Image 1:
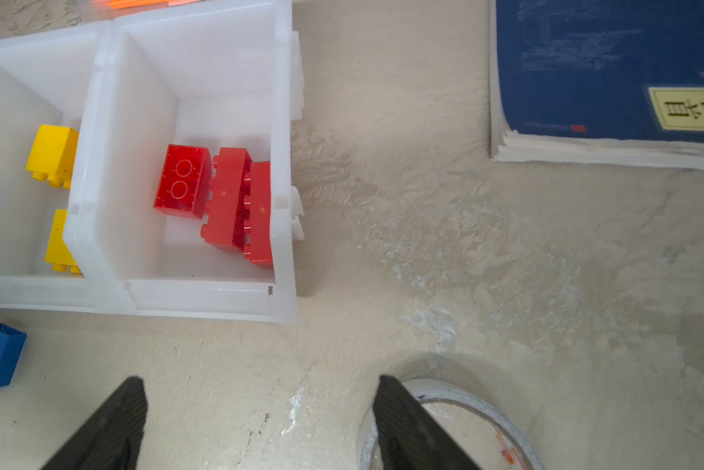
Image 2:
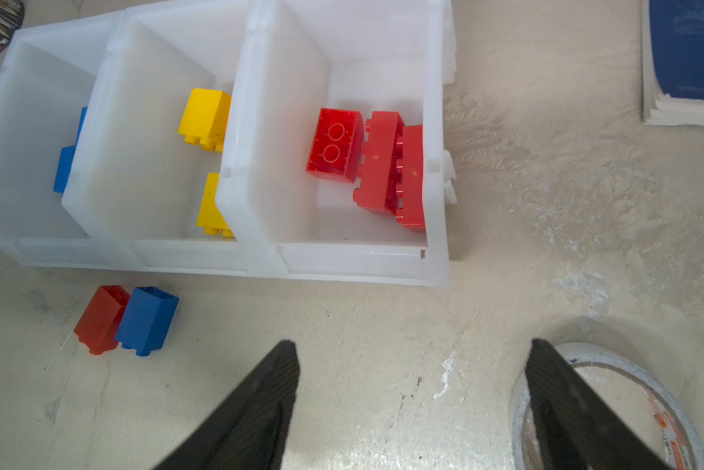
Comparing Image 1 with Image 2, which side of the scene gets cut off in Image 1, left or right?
left
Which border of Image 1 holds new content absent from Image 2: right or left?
right
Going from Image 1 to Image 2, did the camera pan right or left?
left
